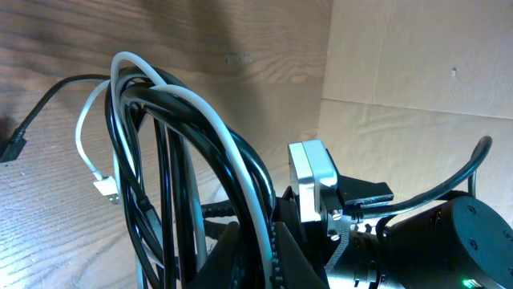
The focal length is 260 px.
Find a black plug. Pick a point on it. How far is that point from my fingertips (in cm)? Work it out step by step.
Where the fingertips would meet: at (255, 237), depth ≈ 9.5 cm
Black plug: at (11, 144), depth ≈ 22.2 cm
Forward = object depth − fingertip depth = 22.2 − 9.5 = 12.7 cm
Right of the fingertips ≈ -21.2 cm
Down from the fingertips ≈ -3.4 cm
Straight-line distance = √(forward² + right² + down²) = √(12.7² + (-21.2)² + (-3.4)²) = 24.9 cm
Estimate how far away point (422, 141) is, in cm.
78.7
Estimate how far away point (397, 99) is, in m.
0.80
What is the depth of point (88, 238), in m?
0.30
